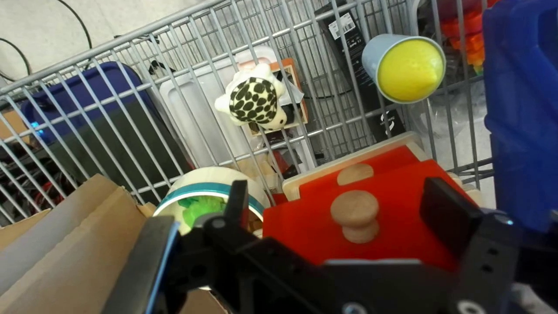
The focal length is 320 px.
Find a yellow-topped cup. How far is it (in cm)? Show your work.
Pixel: (403, 59)
Edges: (400, 103), (405, 35)
Size in pixels = √((405 − 400)² + (103 − 35)²) = 68 px
Actual size ≈ 4.7 cm
Depth = focal length × actual size ÷ size in pixels = 320 × 4.7 ÷ 68 = 22.1 cm
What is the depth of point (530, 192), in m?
0.258
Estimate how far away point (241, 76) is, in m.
0.282
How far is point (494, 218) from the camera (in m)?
0.117
